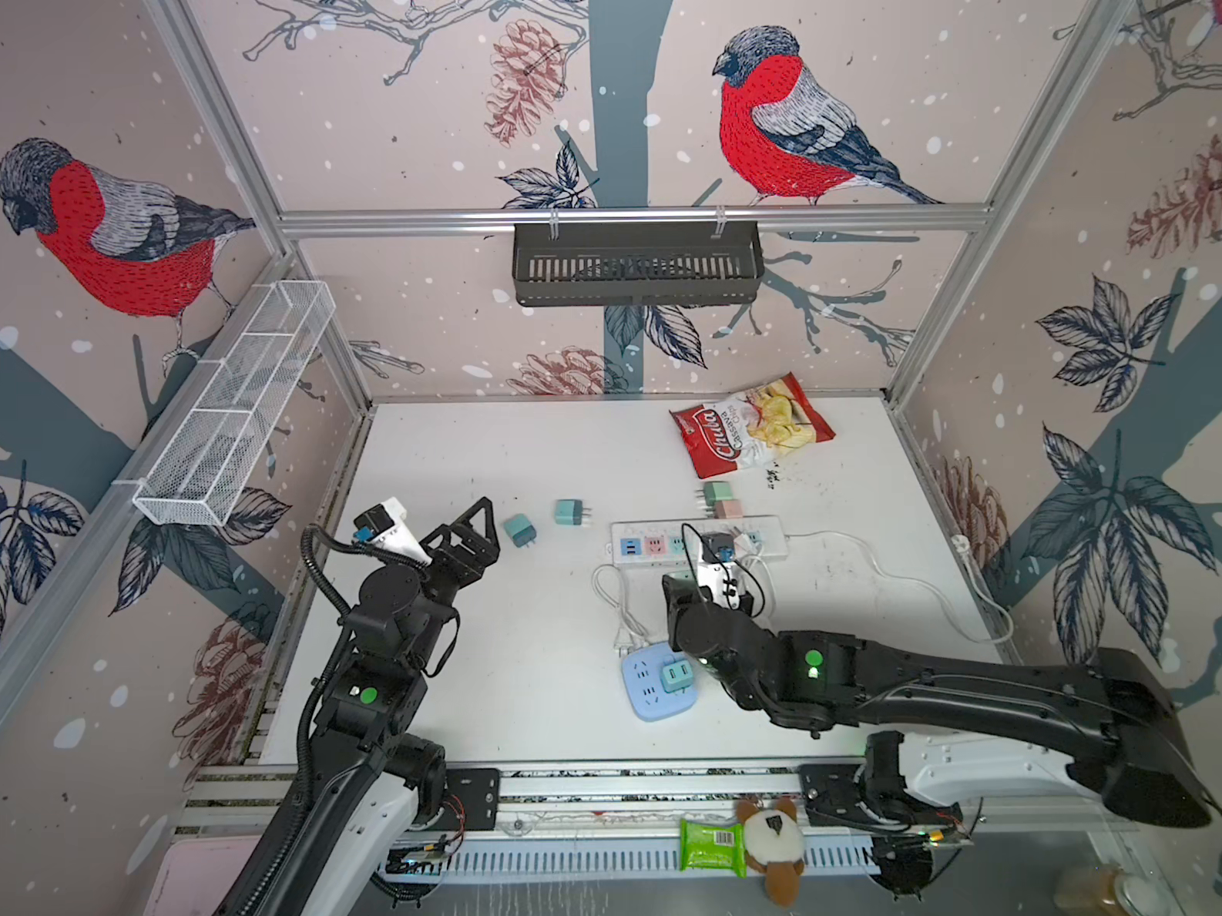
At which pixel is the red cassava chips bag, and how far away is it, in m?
(756, 425), 1.105 m
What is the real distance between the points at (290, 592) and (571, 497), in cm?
52.9
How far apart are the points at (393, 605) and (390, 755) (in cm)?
15.2
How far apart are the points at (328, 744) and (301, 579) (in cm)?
59.3
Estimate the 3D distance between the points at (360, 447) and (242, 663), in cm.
44.8
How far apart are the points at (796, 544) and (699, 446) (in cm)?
25.8
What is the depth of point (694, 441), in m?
1.124
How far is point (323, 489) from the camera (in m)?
1.152
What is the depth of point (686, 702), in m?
0.810
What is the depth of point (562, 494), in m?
1.084
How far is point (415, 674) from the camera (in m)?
0.566
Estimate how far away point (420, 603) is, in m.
0.554
